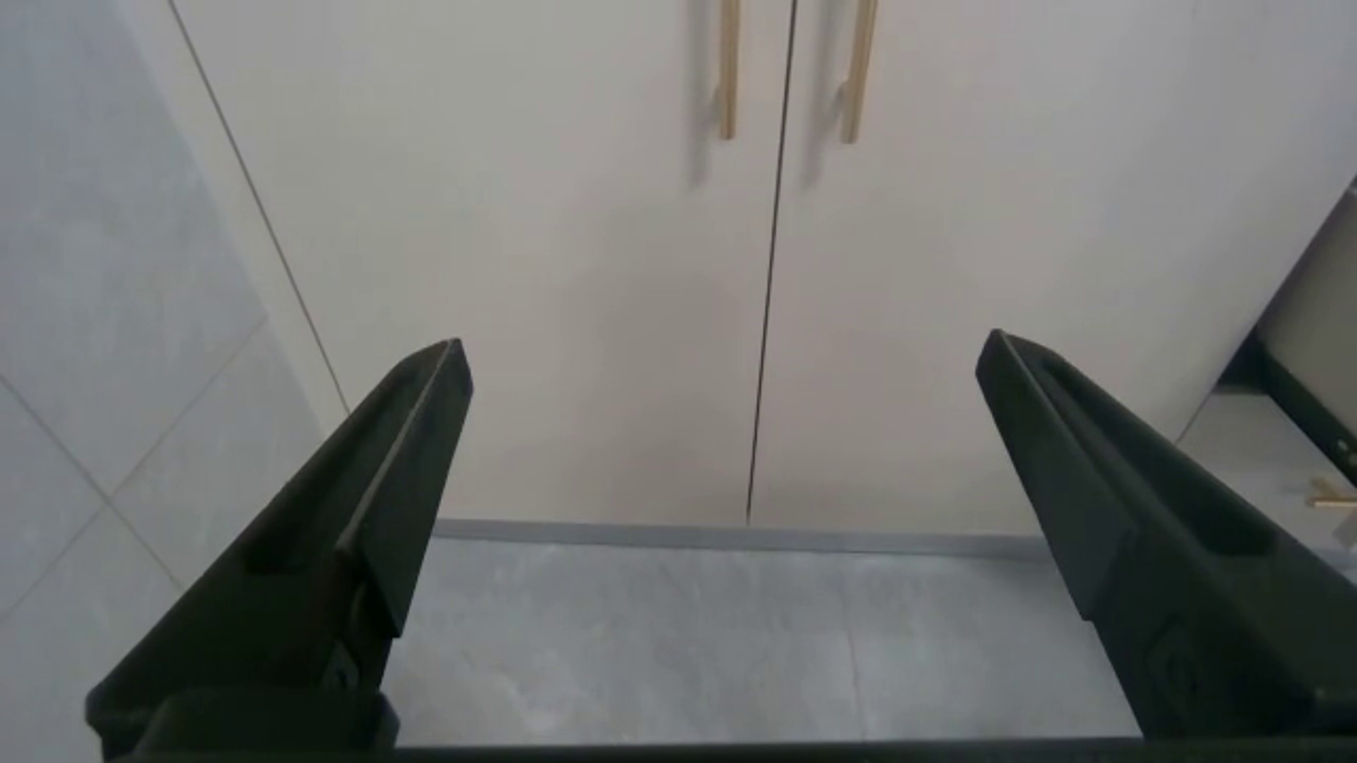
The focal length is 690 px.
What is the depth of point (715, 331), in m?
0.59
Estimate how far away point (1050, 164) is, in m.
0.48
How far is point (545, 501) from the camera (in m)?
0.76
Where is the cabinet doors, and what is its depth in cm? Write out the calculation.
Position in the image: (957, 276)
Opposite edges: (777, 268), (1288, 268)
Apparent size = 1288 - 777 = 511 px
Real size ≈ 39.4 cm
Depth = focal length · real size / apparent size = 690 · 39.4 / 511 = 53.2 cm
